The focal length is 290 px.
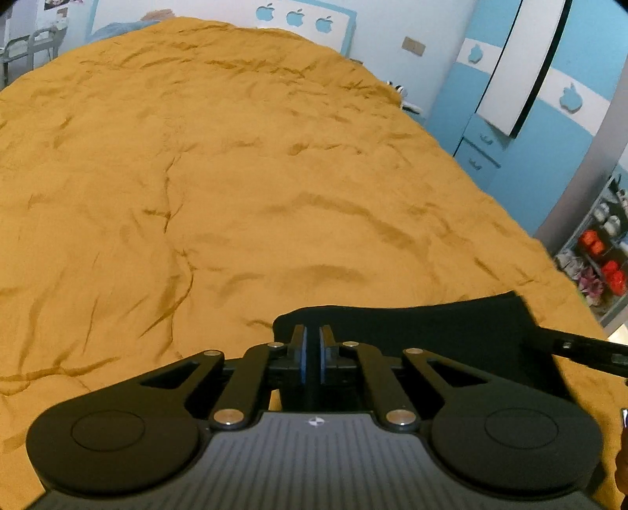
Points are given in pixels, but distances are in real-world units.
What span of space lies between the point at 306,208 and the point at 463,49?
2035 millimetres

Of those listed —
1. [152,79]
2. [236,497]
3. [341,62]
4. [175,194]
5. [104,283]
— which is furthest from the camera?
[341,62]

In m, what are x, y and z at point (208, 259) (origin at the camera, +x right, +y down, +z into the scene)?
(-0.087, 0.000, 0.235)

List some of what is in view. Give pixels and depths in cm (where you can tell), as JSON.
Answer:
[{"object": "black pants", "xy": [432, 334]}, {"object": "mustard bedspread", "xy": [236, 177], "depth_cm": 33.5}]

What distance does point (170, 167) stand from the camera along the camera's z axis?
32.2 centimetres

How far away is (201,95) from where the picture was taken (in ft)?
1.846

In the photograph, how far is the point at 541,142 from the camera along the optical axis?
1.027 metres

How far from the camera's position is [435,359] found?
86mm

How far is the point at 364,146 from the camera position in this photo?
1.702 feet

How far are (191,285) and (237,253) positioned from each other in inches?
2.01

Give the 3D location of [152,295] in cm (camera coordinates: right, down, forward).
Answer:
(-12.0, 2.6, 19.4)

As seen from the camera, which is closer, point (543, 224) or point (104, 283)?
point (104, 283)

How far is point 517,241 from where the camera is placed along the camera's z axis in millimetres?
417

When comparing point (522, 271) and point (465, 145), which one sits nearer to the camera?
point (522, 271)

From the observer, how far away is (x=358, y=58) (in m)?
1.483

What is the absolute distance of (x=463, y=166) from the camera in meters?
1.616

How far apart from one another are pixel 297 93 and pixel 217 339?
2.478ft

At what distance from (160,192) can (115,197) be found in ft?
0.171
